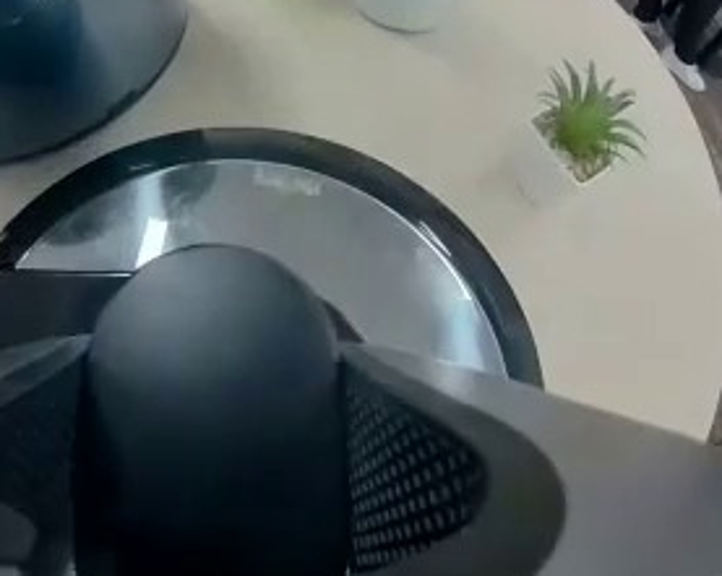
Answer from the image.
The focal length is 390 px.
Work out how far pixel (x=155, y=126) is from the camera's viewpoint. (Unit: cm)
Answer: 21.4
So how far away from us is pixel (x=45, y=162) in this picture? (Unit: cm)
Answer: 18.5
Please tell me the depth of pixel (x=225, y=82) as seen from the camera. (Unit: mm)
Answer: 236
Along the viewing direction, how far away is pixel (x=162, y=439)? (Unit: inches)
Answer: 3.1
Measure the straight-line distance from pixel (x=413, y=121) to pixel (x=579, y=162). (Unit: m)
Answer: 0.110
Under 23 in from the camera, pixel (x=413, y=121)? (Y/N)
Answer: Y.
